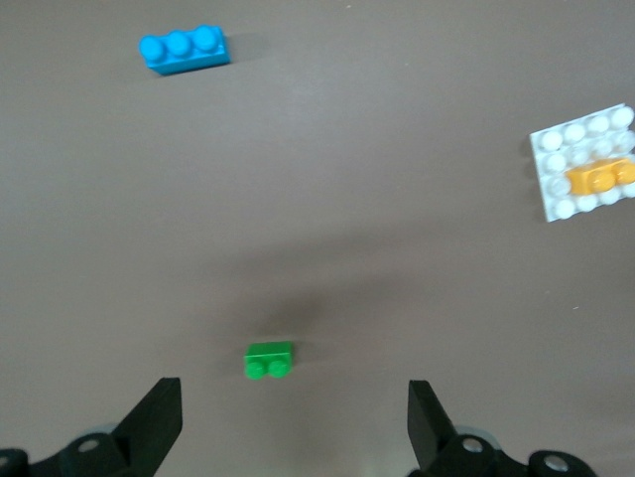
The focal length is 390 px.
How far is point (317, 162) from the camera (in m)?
0.52
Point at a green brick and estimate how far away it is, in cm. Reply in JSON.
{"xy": [270, 359], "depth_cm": 53.5}
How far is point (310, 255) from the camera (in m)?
0.55
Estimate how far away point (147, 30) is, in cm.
48.0
